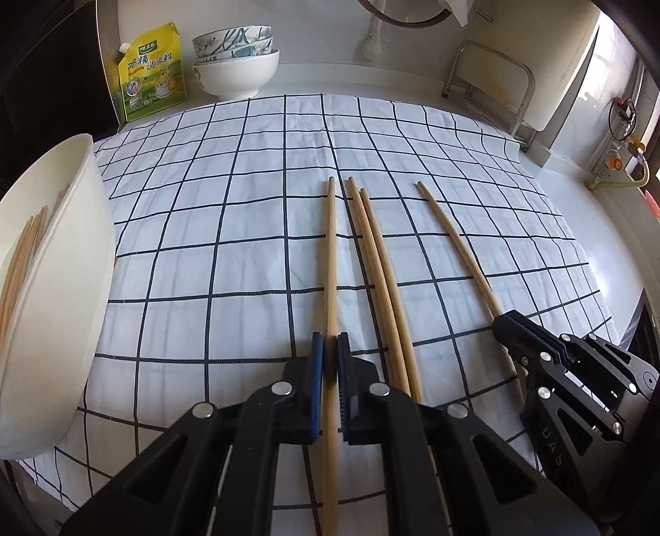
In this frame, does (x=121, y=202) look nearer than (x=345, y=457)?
No

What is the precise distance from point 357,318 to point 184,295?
0.342 ft

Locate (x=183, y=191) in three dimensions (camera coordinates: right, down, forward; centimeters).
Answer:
(-12.5, -7.2, 18.0)

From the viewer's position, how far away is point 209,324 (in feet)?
0.417

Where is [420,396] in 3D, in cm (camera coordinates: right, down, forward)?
(4.7, 6.2, 11.4)

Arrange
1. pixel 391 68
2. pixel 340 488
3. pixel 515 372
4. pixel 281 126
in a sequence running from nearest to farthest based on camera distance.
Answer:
pixel 340 488
pixel 515 372
pixel 281 126
pixel 391 68

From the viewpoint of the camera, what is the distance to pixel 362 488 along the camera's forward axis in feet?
0.291

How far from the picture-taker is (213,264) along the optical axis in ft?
0.481

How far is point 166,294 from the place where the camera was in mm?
133

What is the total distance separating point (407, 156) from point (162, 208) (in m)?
0.239

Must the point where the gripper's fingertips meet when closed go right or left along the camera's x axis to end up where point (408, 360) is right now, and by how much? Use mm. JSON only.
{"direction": "right", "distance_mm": 42}

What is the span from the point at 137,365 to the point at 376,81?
56.4 centimetres

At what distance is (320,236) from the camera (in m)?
0.164

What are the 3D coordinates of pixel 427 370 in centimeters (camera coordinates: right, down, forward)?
(5.4, 5.2, 12.5)

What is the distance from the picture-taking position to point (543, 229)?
206 mm

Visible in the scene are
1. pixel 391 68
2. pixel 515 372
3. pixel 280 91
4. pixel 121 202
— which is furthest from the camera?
pixel 391 68

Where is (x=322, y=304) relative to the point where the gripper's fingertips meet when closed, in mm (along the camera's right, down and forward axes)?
(-4, -19, 9)

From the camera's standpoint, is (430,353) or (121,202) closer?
(430,353)

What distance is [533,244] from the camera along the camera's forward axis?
19.0cm

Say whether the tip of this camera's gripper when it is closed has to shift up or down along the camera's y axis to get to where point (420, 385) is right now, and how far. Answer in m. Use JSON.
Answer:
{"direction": "down", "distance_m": 0.022}

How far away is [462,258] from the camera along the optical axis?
6.65 inches

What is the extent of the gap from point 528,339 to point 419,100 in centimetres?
45.8

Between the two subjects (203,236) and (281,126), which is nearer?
(203,236)

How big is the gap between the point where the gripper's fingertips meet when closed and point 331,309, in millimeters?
17

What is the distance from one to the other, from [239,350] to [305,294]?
0.048 m

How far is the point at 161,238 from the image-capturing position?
0.506ft

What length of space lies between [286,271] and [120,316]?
11.7cm
